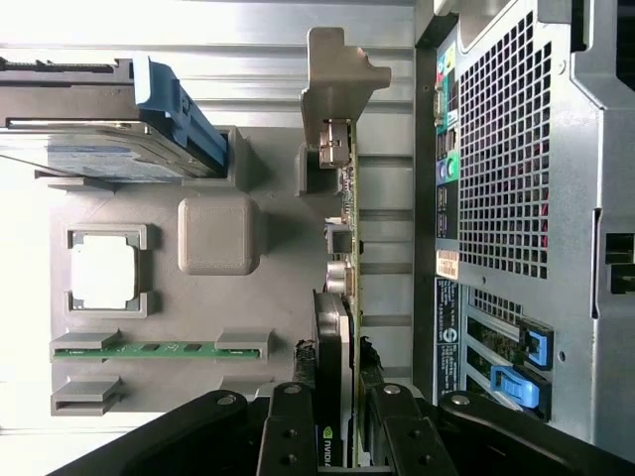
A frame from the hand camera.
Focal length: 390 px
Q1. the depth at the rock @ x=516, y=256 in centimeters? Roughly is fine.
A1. Not in frame

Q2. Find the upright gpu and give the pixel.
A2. x=346, y=247

